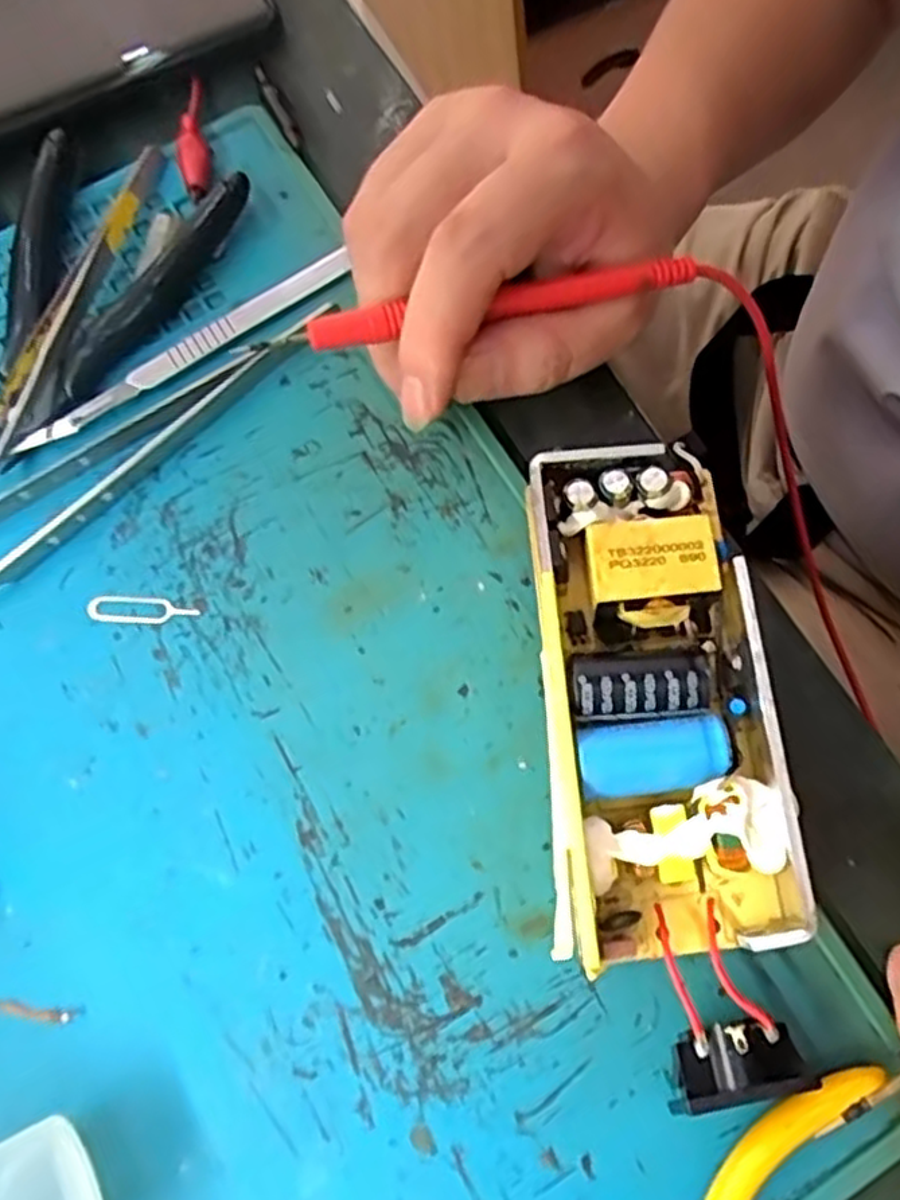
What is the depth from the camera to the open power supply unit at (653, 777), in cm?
21.9
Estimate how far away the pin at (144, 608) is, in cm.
24.6
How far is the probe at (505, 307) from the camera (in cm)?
22.8
